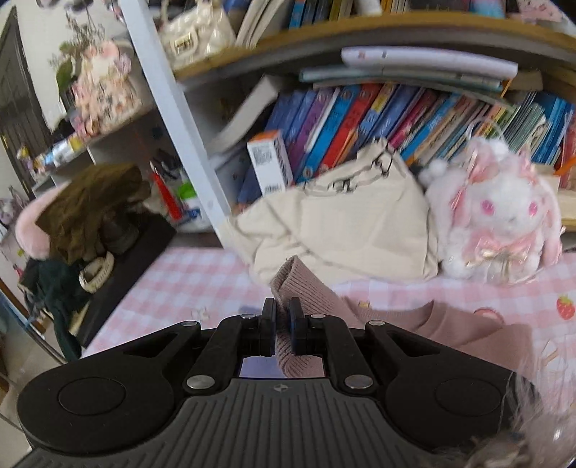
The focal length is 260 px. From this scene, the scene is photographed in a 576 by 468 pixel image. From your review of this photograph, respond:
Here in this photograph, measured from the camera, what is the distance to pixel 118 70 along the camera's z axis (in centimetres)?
33.9

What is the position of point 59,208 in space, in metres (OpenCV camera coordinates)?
(-0.518, -0.073, 0.477)

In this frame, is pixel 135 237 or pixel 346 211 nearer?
pixel 346 211

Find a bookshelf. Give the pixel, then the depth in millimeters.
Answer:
[359, 120], 361 millimeters

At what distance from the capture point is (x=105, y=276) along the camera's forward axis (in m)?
0.476

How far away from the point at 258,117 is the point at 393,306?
1.100ft

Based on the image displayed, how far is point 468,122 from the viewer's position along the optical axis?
29.5 cm

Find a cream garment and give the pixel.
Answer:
[341,229]

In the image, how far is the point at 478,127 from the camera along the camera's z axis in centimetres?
28.7

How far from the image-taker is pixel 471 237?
10.33 inches

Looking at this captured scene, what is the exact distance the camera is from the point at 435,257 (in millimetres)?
308

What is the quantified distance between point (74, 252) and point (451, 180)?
2.214ft

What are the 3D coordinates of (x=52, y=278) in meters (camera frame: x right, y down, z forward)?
(-0.514, 0.088, 0.446)

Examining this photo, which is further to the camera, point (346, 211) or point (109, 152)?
point (109, 152)

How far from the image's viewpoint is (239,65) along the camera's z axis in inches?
15.45

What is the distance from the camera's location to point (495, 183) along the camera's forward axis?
21.5 centimetres

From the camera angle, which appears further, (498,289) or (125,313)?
(125,313)

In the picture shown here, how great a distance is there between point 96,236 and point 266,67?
0.461 m

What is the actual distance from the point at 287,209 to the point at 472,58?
0.320 meters
